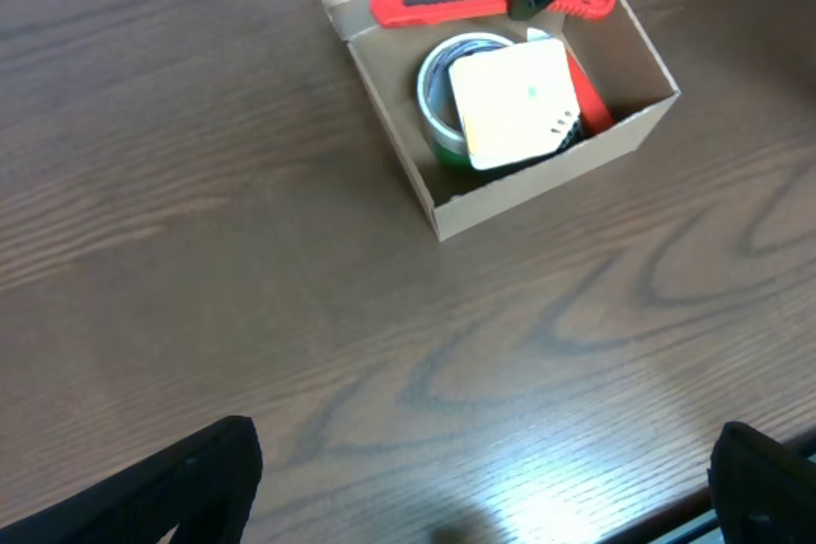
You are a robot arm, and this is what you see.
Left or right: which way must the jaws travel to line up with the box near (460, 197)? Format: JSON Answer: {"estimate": "left"}
